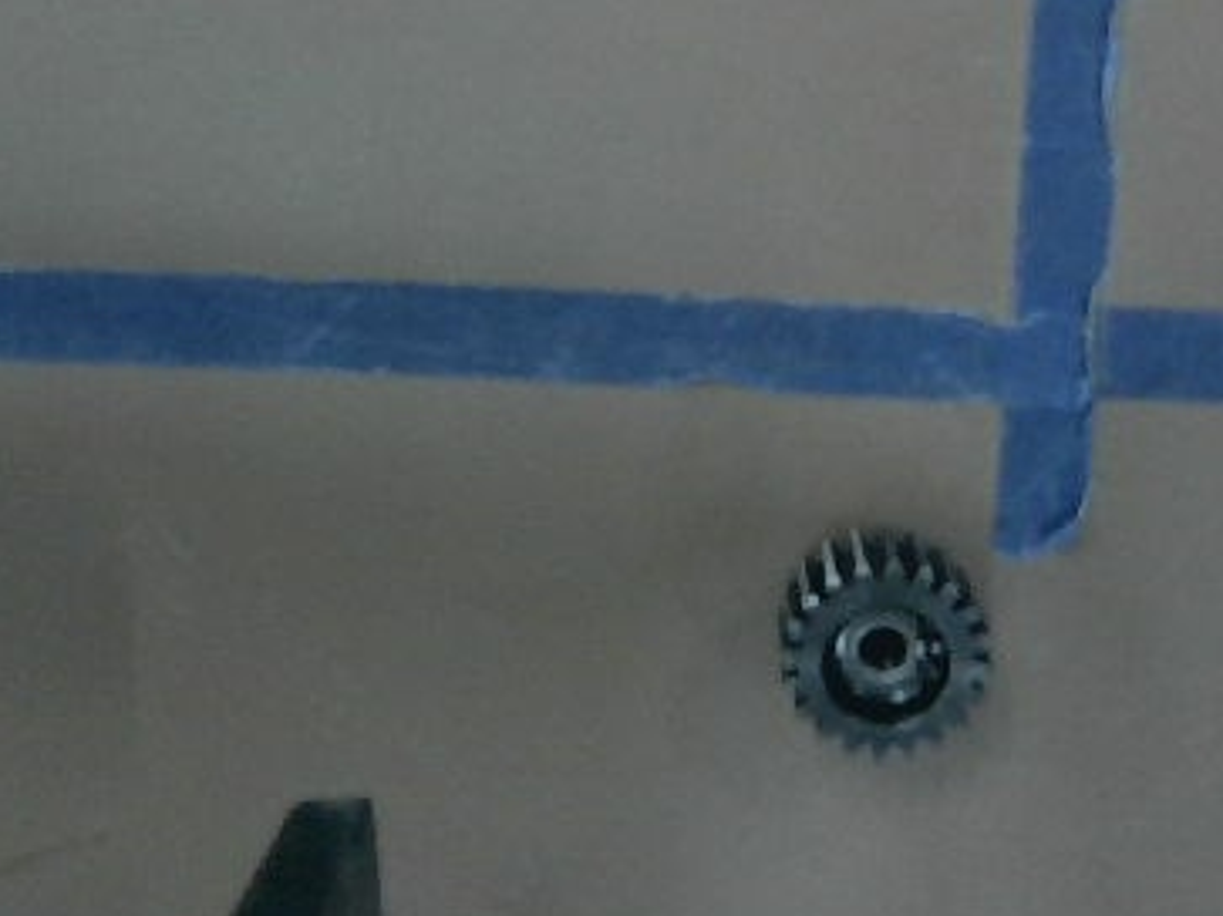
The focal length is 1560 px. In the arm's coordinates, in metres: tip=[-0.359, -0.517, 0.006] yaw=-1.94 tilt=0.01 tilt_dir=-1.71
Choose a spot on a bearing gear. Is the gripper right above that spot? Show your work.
Bearing gear: pixel (884, 644)
Spot straight below the gripper: (834, 769)
Gap right in the image ≈ 0.006 m
Gap up in the image ≈ 0.016 m
Image right, in the arm's axes = (cos(yaw), sin(yaw)) = (cos(-1.94), sin(-1.94)) = (-0.361, -0.933)
Image up, in the arm's axes = (-sin(yaw), cos(yaw)) = (0.933, -0.361)
Move = gap right × image right + gap up × image up = 0.006 × (-0.361, -0.933) + 0.016 × (0.933, -0.361) = (0.013, -0.011) m
New position = tip + move = (-0.359, -0.517) + (0.013, -0.011) = (-0.346, -0.528) m
Distance to move = √(0.013² + (-0.011)²) = 0.017 m
Lined up (within 0.02 m)? 0.017 < 0.02, so yes
